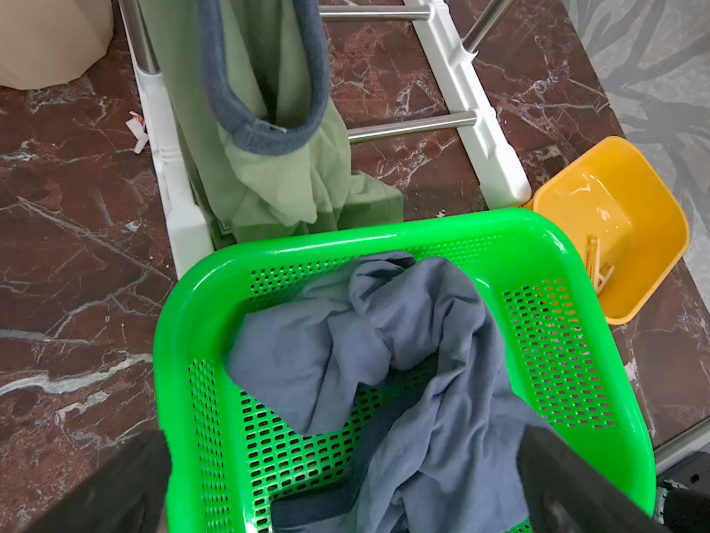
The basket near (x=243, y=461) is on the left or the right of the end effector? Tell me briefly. Compared with the jaws, the basket near (x=243, y=461) is off to the left.
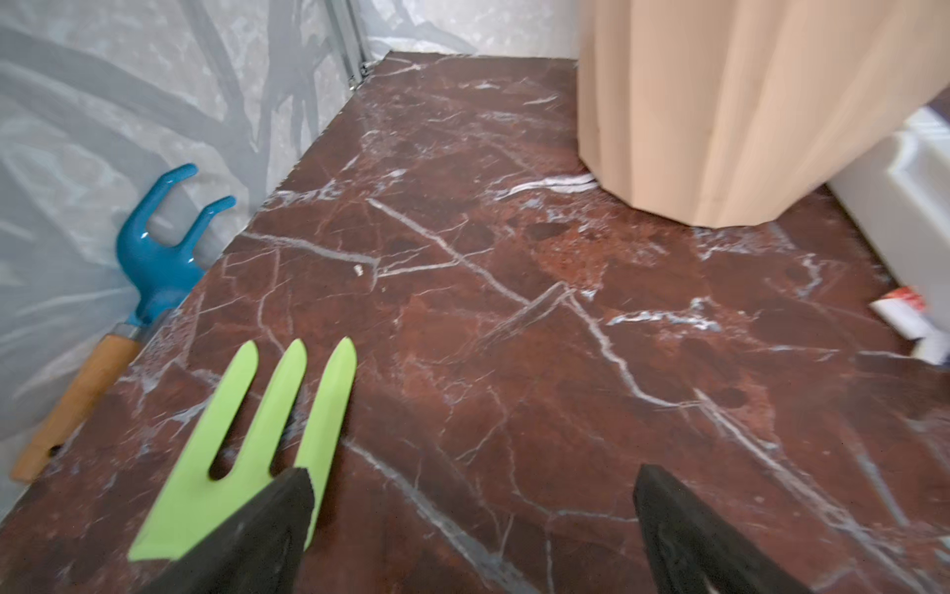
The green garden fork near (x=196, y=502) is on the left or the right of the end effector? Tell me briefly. Compared with the jaws, the green garden fork near (x=196, y=502) is off to the left.
